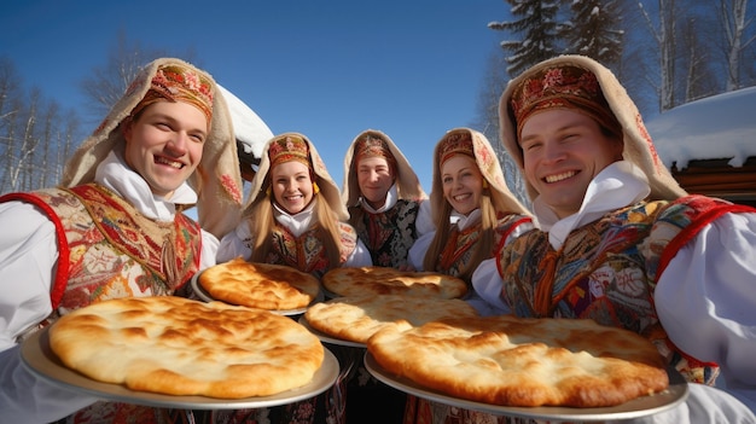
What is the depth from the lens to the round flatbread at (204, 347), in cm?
46.2
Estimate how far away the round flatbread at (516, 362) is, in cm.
46.2
